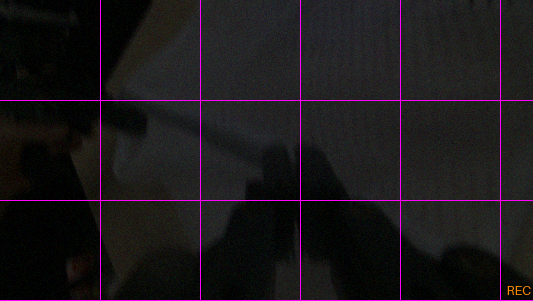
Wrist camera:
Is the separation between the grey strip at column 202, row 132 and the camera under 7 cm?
nope
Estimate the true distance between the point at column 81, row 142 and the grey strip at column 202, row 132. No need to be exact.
18 cm
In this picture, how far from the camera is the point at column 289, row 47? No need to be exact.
19 cm
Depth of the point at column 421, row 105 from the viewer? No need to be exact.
13 cm
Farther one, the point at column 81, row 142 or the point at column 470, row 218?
the point at column 81, row 142
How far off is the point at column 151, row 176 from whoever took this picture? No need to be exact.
22 cm
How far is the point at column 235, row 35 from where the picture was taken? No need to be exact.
23 cm
